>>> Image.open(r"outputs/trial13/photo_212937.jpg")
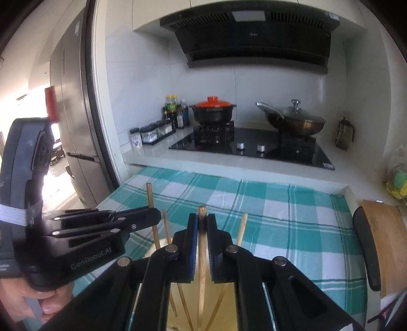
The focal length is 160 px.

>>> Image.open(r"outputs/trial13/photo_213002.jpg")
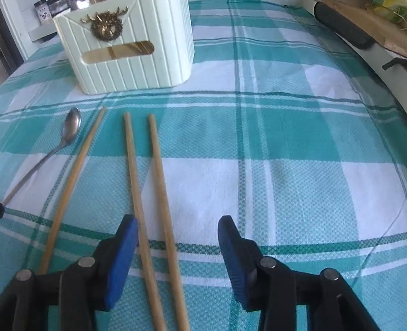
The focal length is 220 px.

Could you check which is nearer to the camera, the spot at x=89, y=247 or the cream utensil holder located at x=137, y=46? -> Looking at the spot at x=89, y=247 and the cream utensil holder located at x=137, y=46, what sits nearer the lens is the spot at x=89, y=247.
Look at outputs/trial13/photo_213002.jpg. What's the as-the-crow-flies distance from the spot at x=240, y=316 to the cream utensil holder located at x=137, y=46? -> In the real scene, the spot at x=240, y=316 and the cream utensil holder located at x=137, y=46 are separated by 26.8 cm, point to point.
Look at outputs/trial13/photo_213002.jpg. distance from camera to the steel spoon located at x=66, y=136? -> The estimated depth of the steel spoon located at x=66, y=136 from the camera is 21.0 cm.
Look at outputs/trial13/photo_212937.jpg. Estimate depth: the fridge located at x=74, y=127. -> The fridge located at x=74, y=127 lies at roughly 77.8 cm from the camera.
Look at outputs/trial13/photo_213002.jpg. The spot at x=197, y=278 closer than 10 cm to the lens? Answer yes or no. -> no
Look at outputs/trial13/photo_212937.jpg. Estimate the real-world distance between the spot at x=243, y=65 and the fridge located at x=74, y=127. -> From the spot at x=243, y=65 to the fridge located at x=74, y=127 it is 120.7 cm.
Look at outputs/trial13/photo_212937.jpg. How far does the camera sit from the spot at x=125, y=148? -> Relative to the camera, the spot at x=125, y=148 sits at a depth of 77.2 cm.
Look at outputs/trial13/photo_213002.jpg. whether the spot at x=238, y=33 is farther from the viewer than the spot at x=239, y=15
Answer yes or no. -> no
